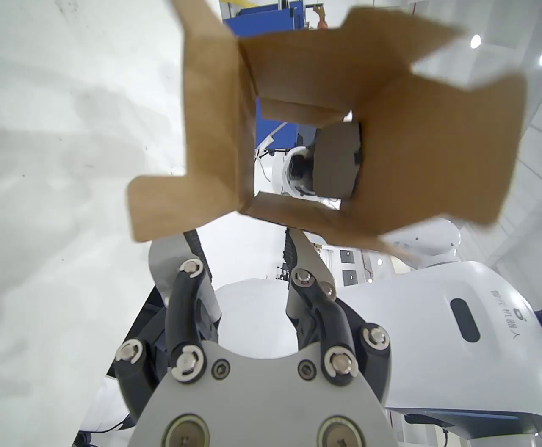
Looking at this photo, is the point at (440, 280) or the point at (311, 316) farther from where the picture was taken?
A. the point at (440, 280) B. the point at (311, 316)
A

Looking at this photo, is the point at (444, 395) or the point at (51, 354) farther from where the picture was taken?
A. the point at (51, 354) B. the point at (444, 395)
B

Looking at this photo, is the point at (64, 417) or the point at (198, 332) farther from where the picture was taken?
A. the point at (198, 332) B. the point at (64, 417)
B

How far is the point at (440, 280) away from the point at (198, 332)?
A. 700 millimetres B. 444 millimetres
B

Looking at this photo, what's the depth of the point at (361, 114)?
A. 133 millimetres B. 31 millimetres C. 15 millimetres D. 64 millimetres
A

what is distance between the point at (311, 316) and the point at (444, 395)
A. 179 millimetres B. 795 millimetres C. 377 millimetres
C

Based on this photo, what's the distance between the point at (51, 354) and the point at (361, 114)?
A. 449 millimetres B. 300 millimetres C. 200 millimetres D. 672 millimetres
B

